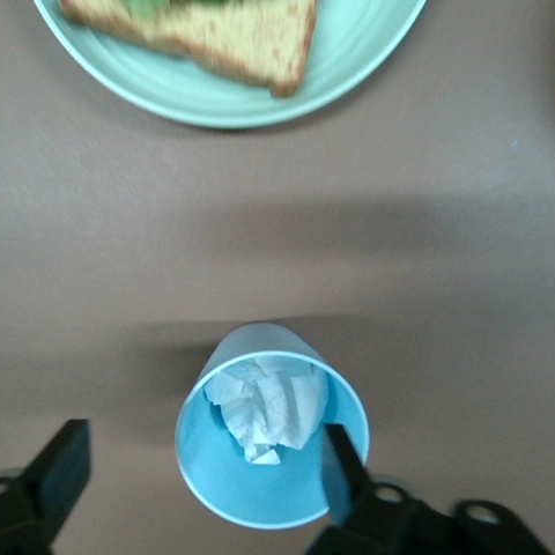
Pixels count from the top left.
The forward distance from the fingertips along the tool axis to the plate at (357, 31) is 6.8 cm.
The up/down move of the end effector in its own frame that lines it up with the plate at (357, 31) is 17.9 cm up.
